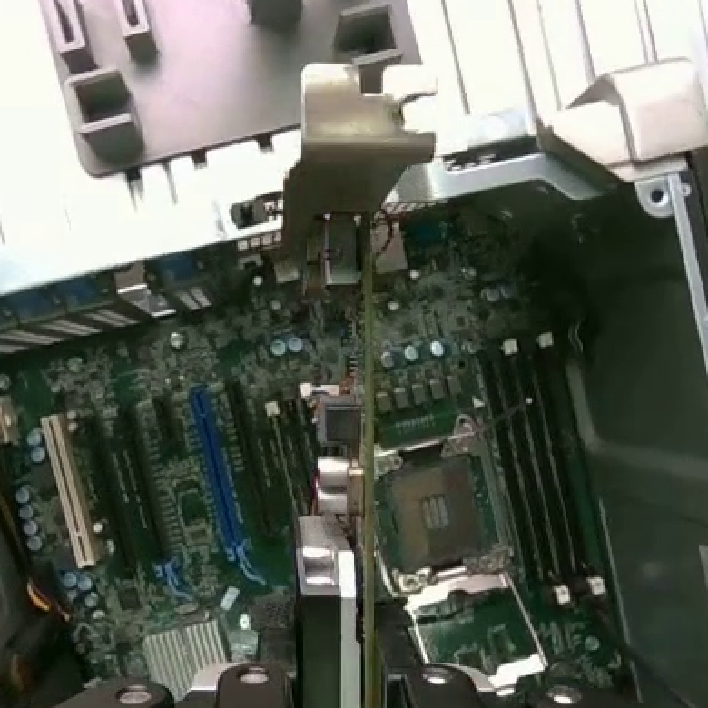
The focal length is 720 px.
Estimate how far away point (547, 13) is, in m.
0.423
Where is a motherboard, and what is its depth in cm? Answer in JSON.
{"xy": [166, 442], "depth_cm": 40.2}
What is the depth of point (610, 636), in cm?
41.5
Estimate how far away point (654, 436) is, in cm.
32.9
